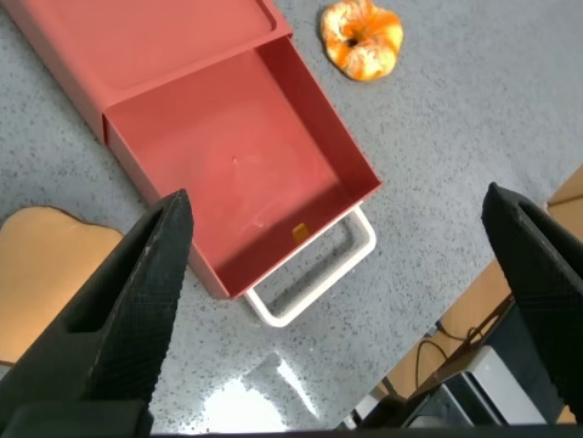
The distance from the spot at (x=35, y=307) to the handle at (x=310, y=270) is 23.9 centimeters.
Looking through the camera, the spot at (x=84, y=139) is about 35.6 centimeters away.
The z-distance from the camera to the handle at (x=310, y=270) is 41.2 centimeters.
